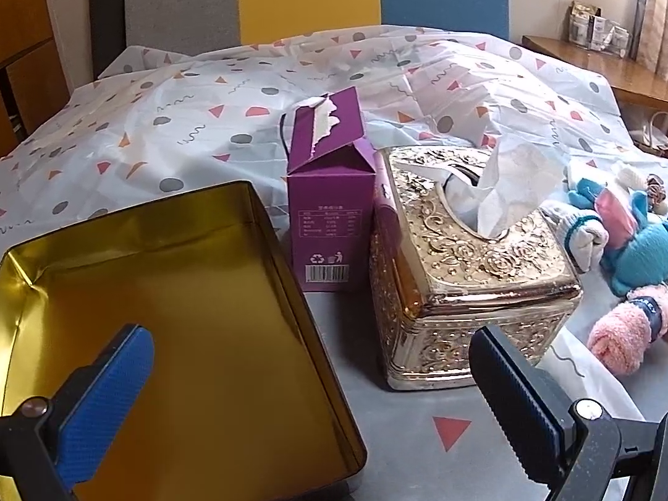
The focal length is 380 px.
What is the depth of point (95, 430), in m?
0.07
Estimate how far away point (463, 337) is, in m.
0.19
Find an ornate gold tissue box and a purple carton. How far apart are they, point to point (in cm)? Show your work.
Ornate gold tissue box: pixel (442, 282), depth ≈ 18.8 cm
Purple carton: pixel (332, 174), depth ≈ 24.5 cm
Gap in the image plane ≈ 8.3 cm
Depth gap = 24.5 − 18.8 = 5.7 cm
Total distance = √(gap in the image plane² + depth gap²) = √(8.3² + 5.7²) = 10.1 cm
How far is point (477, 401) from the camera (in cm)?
22.3
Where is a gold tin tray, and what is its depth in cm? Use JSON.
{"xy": [239, 419], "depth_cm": 22.5}
